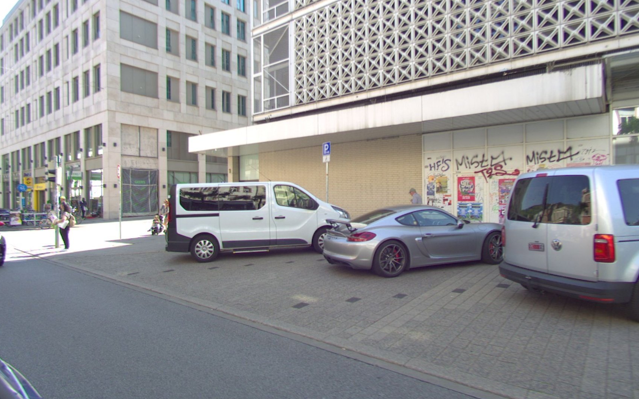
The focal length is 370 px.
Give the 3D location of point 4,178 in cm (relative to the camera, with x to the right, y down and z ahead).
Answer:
(-4313, -275, 5049)

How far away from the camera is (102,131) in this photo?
30563 millimetres

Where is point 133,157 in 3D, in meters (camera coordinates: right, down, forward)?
(-16.01, -3.53, 31.91)

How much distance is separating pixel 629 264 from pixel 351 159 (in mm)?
12329

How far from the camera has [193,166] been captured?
119 feet

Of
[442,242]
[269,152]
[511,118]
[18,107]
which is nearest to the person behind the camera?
[442,242]

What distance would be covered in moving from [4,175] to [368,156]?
58566 millimetres

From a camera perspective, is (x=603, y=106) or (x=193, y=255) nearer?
(x=193, y=255)

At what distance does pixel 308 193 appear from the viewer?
9610mm

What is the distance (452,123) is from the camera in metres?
13.3

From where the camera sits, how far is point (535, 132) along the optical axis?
11775 mm

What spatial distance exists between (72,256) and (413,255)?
395 inches

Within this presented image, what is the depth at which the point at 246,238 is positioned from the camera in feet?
30.2

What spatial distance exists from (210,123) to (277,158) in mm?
21598

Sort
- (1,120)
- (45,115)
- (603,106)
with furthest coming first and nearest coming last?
(1,120) > (45,115) > (603,106)

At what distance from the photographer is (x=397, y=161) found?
48.2 ft

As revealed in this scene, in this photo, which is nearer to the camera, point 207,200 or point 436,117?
point 207,200

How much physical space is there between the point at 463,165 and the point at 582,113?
364cm

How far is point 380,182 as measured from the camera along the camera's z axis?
49.8 feet

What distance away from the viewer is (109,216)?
30036 millimetres

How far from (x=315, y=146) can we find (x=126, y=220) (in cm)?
2071

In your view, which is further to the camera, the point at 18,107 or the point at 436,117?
the point at 18,107

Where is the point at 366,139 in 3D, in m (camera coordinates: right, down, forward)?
(1.94, -2.41, 15.42)
